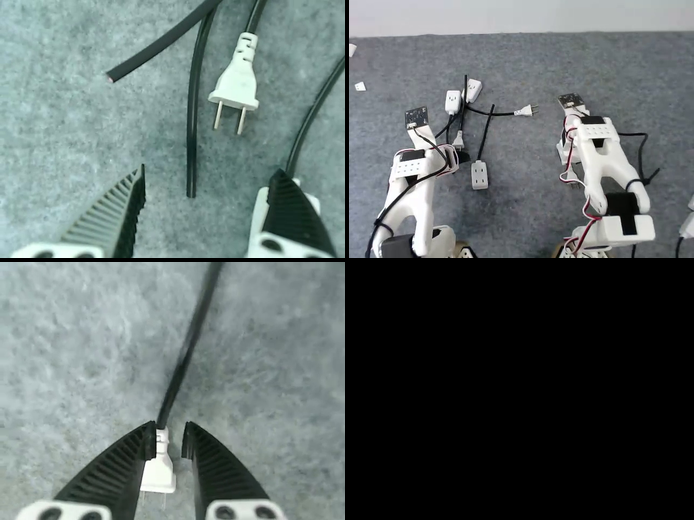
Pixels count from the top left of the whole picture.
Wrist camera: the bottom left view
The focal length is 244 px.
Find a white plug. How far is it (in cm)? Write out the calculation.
Location: (157, 471)
Opposite edges: (157, 492), (163, 430)
Size in pixels = sqrt((163 - 157)^2 + (492 - 430)^2) = 62 px
Real size: about 3.5 cm
Depth = focal length * real size / size in pixels = 244 * 3.5 / 62 = 13.8 cm
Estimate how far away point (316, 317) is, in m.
0.115
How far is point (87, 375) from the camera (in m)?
0.130
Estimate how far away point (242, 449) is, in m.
0.146
